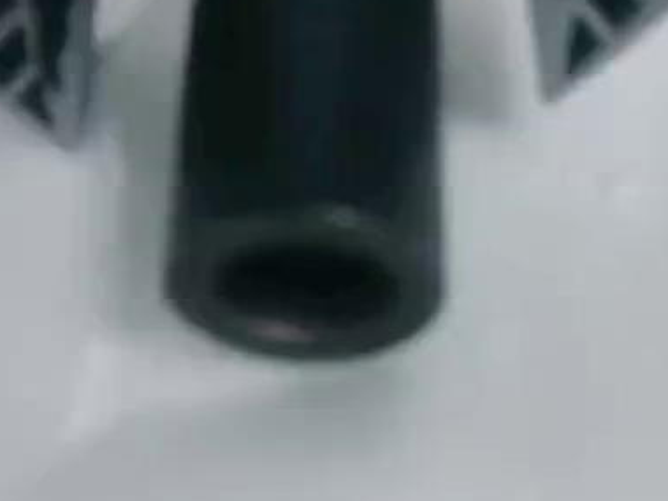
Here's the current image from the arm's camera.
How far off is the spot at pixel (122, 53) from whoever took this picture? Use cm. Roughly 12 centimeters.
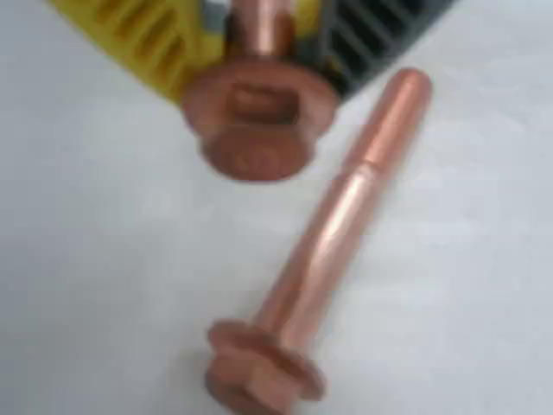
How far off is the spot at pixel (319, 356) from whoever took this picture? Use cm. Roughly 18 centimeters.
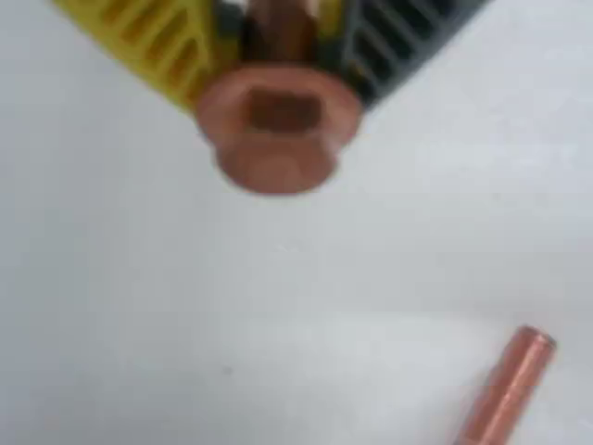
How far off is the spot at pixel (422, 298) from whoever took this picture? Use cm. Roughly 20 centimeters.
